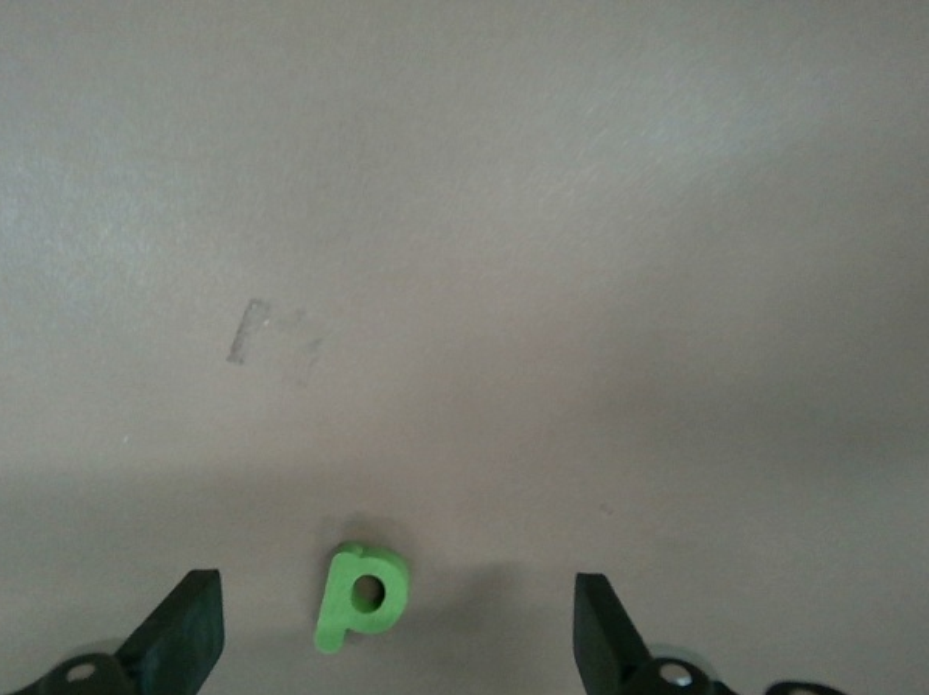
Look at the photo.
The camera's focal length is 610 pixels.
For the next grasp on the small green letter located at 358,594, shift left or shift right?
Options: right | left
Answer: left
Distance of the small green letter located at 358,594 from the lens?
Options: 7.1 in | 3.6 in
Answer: 7.1 in
